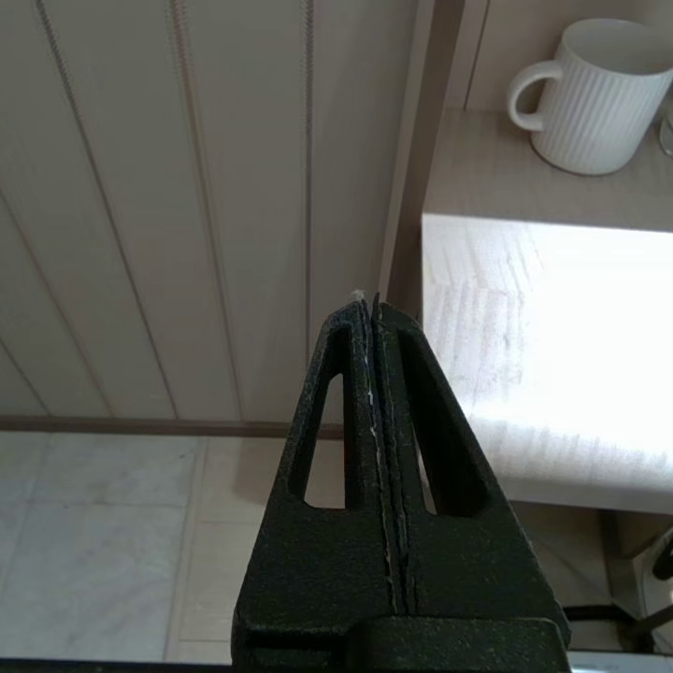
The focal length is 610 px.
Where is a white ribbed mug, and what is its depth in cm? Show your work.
Location: (578, 129)
Opposite edges: (541, 62), (650, 123)
Apparent size = √((650 - 541)² + (123 - 62)²) = 125 px
Real size ≈ 10.8 cm
Depth = focal length × real size / apparent size = 610 × 10.8 / 125 = 52.7 cm
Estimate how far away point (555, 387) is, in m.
0.41
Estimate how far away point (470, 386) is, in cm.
40.4
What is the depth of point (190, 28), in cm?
58.1
